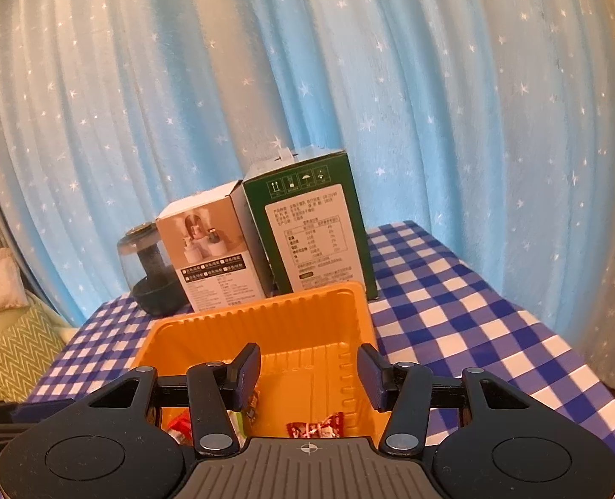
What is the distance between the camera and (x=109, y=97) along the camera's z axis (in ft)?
2.218

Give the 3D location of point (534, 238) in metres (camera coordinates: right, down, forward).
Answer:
(0.545, -0.038, 0.624)

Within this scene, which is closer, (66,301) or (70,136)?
(70,136)

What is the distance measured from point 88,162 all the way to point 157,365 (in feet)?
2.574

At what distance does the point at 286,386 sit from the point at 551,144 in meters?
0.705

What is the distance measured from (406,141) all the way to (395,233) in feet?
0.627

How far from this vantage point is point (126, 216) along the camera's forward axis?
842 mm

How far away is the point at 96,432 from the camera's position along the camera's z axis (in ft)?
0.158

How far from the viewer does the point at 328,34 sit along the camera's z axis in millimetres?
531

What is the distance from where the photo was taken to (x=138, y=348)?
46.6 cm

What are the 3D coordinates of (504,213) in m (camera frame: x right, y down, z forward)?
(0.460, -0.093, 0.637)

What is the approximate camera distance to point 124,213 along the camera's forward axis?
0.840 meters

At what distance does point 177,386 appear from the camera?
0.265 feet

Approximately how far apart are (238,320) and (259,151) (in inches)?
14.82

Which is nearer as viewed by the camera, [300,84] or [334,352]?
[334,352]

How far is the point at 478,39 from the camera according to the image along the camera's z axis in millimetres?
478

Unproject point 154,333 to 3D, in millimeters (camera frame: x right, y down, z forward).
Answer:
(-194, 103, 358)

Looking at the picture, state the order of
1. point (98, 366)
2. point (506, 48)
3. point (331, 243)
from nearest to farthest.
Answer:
point (331, 243) → point (98, 366) → point (506, 48)

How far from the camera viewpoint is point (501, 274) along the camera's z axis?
27.86 inches

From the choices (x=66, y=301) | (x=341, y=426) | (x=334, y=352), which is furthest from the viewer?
(x=66, y=301)

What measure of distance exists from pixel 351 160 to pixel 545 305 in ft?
2.096

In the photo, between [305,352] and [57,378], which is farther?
[57,378]

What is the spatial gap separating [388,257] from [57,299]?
1.409 meters
